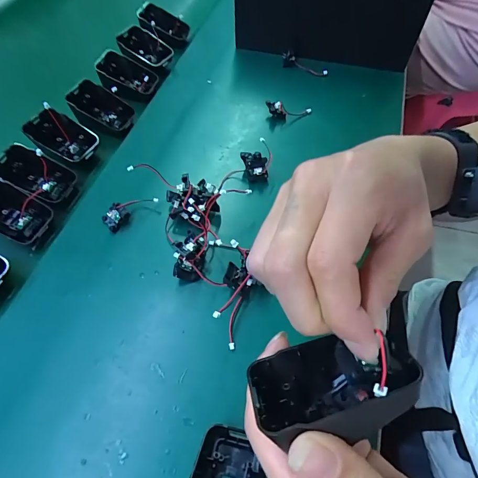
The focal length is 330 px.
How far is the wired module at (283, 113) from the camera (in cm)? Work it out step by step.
Opposite edges: (265, 102), (312, 113)
Real size ≈ 5.6 cm
Size in pixels = sqrt((312 - 265)^2 + (113 - 102)^2) = 48 px
Depth = focal length * real size / size in pixels = 330 * 5.6 / 48 = 38.5 cm
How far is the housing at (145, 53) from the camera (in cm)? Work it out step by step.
Opposite edges: (116, 35), (169, 66)
Real size ≈ 8.4 cm
Size in pixels = sqrt((169 - 116)^2 + (66 - 35)^2) = 61 px
Depth = focal length * real size / size in pixels = 330 * 8.4 / 61 = 45.4 cm
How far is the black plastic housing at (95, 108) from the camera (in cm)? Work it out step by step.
Opposite edges: (69, 91), (129, 131)
Real size ≈ 8.6 cm
Size in pixels = sqrt((129 - 69)^2 + (131 - 91)^2) = 72 px
Depth = focal length * real size / size in pixels = 330 * 8.6 / 72 = 39.4 cm
